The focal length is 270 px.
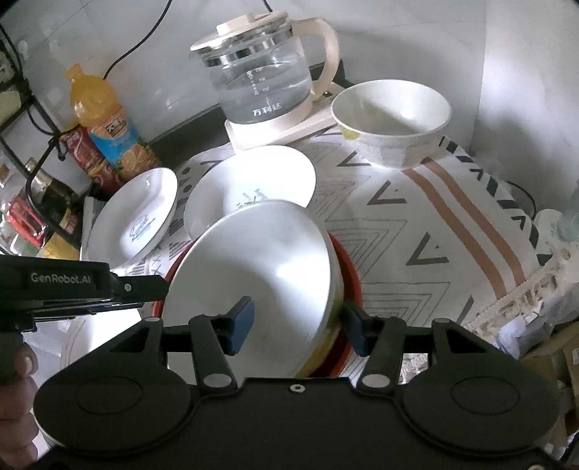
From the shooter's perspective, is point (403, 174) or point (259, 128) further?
point (259, 128)

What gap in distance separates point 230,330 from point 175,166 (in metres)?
0.46

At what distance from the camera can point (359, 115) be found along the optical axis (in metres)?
0.35

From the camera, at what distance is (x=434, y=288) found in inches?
9.13

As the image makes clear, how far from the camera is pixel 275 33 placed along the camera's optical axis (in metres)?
0.29

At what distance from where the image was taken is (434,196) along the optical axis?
0.29 metres

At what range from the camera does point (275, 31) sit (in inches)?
11.23

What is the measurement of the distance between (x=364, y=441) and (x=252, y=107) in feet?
1.30

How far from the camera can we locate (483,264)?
0.23 m

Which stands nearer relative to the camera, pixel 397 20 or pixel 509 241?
pixel 509 241

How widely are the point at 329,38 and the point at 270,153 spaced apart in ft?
0.69

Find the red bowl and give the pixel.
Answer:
(349, 286)

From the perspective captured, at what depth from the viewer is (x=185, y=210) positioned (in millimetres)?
337

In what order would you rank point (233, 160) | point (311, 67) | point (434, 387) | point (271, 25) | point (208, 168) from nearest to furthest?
1. point (434, 387)
2. point (271, 25)
3. point (233, 160)
4. point (208, 168)
5. point (311, 67)

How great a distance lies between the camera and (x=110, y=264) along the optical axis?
0.36 m

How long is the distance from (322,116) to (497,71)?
0.71 m

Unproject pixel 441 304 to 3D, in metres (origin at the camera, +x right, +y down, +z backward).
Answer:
(0.136, 0.062, -0.222)

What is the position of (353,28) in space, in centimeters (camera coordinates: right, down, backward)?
(12.2, -45.6, -44.4)
